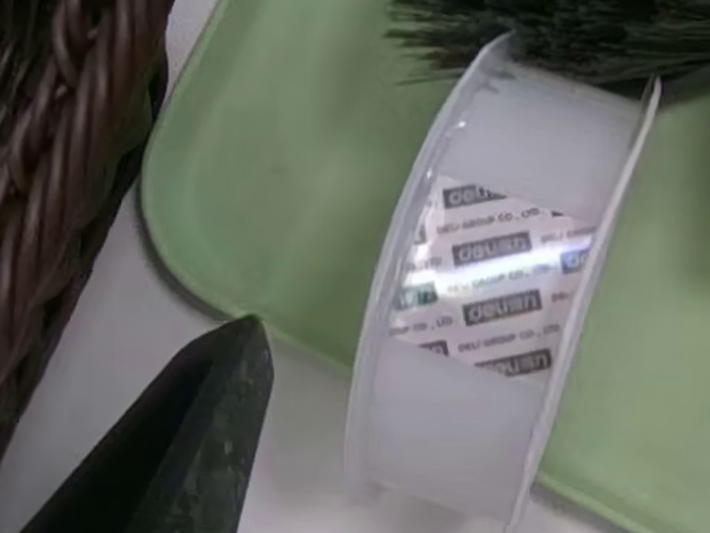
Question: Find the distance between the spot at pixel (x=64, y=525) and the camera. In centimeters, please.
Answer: About 9.3 cm from the camera.

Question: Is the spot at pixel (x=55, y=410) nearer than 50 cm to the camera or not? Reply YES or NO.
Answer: YES.

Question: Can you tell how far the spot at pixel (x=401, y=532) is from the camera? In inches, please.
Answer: 11.2 in or so.

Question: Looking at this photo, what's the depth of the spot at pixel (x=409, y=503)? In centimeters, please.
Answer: Close to 28.3 cm.

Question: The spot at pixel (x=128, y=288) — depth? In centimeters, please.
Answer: Roughly 30.8 cm.

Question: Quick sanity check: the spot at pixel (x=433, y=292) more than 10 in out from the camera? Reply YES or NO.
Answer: NO.

